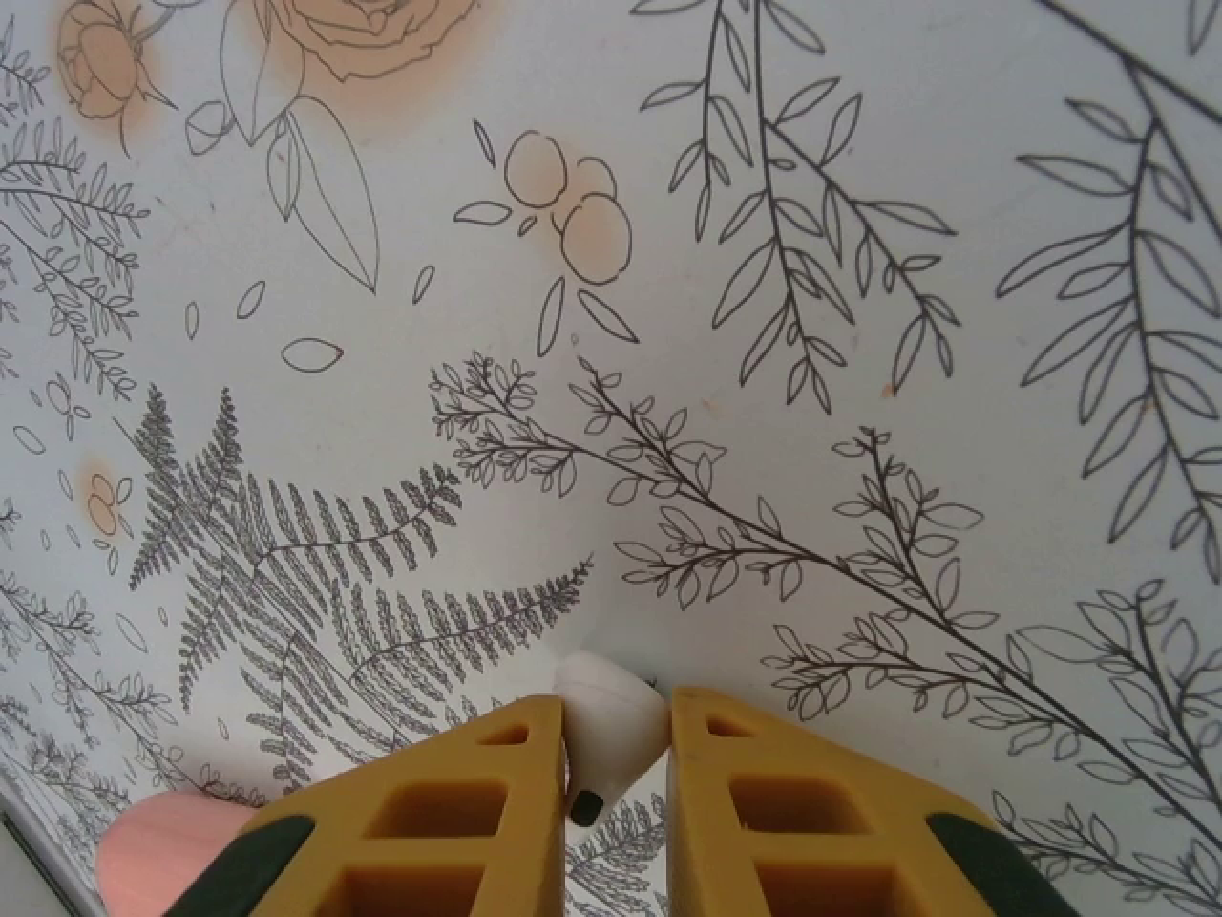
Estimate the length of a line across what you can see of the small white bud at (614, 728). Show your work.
Real span ≈ 1.6 cm
Opposite edges: (605, 657), (624, 794)
Span in the image = √((624 − 605)² + (794 − 657)²) = 138 px
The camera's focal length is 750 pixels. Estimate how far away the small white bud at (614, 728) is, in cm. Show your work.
Distance = focal length × real span ÷ span in the image = 750 × 1.6 ÷ 138 = 8.7 cm
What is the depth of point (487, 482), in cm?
10.0
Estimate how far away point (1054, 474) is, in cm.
6.8
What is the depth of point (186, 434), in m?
0.129
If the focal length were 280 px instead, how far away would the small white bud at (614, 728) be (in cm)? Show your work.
Distance = focal length × real span ÷ span in the image = 280 × 1.6 ÷ 138 = 3.2 cm
